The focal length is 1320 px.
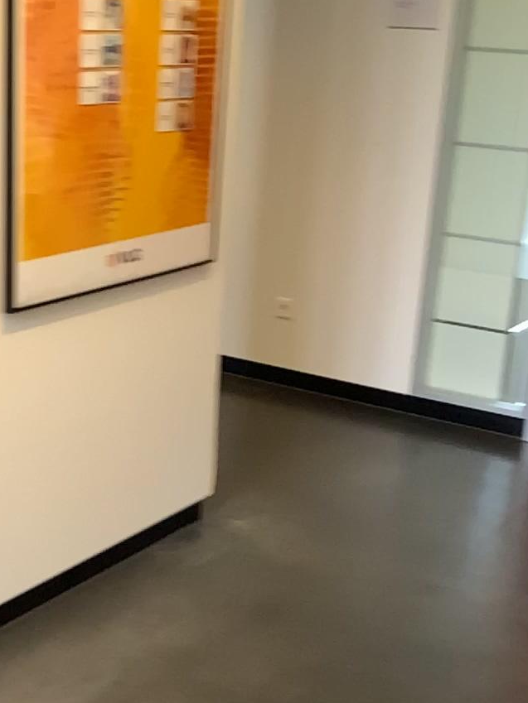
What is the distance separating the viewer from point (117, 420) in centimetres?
369

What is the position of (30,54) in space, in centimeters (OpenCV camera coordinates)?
(-54, -69, 305)

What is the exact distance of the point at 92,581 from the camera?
3.64 m

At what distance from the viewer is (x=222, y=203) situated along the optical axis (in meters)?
5.03

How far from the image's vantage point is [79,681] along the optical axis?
3.12m

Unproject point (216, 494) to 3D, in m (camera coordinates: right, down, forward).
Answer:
(-0.16, 0.47, 4.36)

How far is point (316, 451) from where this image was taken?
4.85 metres

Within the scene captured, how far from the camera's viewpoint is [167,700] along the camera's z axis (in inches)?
121

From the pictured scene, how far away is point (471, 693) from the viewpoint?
3.23 m

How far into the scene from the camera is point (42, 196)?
10.5 ft

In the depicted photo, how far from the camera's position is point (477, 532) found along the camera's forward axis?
4213mm
